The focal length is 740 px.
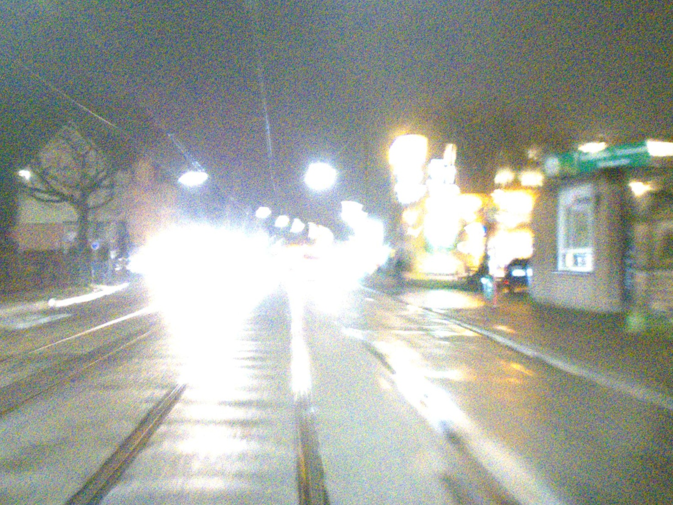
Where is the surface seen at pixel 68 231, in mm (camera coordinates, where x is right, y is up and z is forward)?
(-24363, 1838, 65904)

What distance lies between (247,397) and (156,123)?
89.9 feet

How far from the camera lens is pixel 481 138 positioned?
113ft

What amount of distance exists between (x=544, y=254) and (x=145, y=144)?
23120mm

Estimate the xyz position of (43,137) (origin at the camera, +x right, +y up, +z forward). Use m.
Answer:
(-12.25, 4.56, 30.23)

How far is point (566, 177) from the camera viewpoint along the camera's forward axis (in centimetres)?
2207

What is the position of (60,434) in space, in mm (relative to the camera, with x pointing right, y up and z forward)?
(-2468, -1555, 6492)

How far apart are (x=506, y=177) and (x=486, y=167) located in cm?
194

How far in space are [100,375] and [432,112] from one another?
29212 millimetres

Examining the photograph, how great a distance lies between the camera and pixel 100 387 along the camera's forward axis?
8675mm

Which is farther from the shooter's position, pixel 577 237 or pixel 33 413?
pixel 577 237

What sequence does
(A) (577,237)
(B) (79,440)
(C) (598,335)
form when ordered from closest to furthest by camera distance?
1. (B) (79,440)
2. (C) (598,335)
3. (A) (577,237)

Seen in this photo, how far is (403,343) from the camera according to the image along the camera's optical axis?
1345 cm

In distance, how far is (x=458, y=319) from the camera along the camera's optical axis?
1891cm

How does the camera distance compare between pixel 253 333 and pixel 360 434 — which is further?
pixel 253 333

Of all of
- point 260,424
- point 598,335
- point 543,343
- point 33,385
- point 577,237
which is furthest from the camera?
point 577,237

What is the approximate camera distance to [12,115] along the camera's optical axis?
1335 inches

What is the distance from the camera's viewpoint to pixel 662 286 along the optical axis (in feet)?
44.7

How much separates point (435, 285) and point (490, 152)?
6.80 metres

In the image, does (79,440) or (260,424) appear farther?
(260,424)

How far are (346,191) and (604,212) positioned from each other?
43.1m

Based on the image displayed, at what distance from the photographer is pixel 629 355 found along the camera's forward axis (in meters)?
11.4

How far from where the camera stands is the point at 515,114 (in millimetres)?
34799
